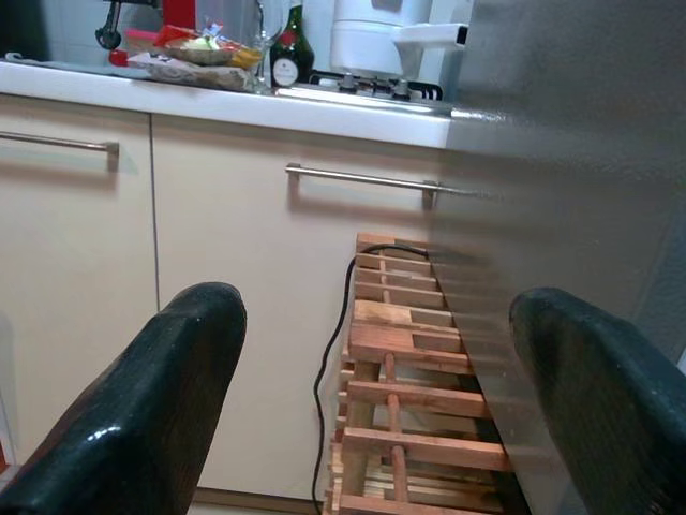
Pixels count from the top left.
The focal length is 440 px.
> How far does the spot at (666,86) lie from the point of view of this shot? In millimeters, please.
It's about 158 mm away.
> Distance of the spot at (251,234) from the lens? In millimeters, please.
About 618 mm.
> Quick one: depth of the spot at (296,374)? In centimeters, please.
It's about 70.8 cm away.
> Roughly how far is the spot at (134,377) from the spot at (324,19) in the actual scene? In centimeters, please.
The distance is about 109.9 cm.
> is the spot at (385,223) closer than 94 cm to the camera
Yep.
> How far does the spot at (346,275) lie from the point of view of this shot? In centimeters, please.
It's about 61.8 cm away.
